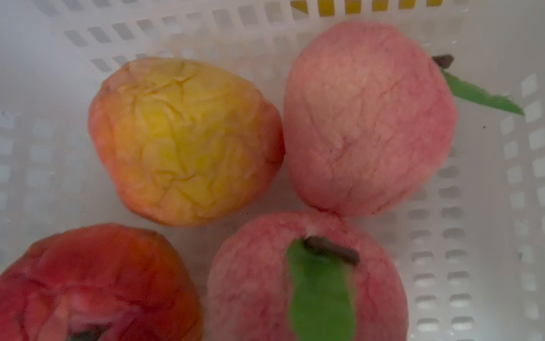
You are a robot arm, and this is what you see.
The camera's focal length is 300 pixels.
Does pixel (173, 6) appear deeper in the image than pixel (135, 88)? yep
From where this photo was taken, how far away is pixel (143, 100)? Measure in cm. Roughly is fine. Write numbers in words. eleven centimetres
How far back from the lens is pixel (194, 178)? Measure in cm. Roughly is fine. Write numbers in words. eleven centimetres
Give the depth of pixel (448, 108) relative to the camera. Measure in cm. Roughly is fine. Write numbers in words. nine centimetres
